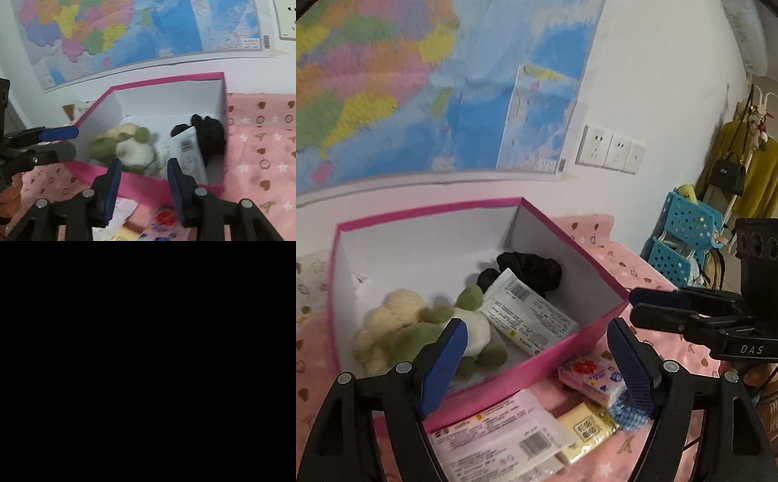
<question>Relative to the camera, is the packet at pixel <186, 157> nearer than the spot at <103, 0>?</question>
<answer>yes</answer>
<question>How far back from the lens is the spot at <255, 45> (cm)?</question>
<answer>About 24.1 cm.</answer>
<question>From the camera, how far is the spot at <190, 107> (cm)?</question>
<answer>Maybe 36.7 cm.</answer>
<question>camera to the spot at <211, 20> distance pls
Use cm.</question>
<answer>Looks like 25.2 cm.</answer>
